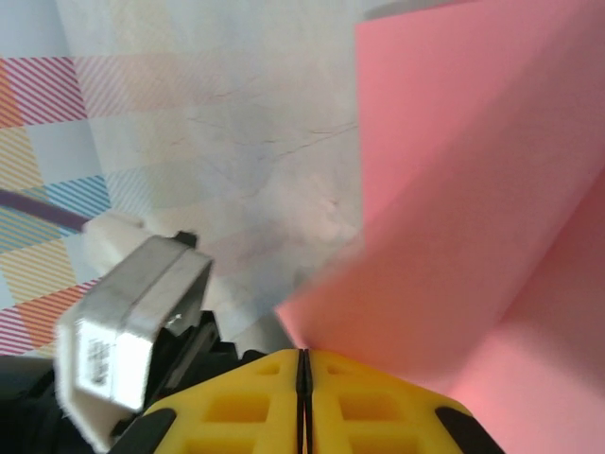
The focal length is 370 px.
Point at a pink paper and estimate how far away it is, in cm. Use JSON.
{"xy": [482, 96], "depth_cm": 8.2}
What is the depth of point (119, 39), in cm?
28.7
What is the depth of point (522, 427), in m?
0.10
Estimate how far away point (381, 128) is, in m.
0.11
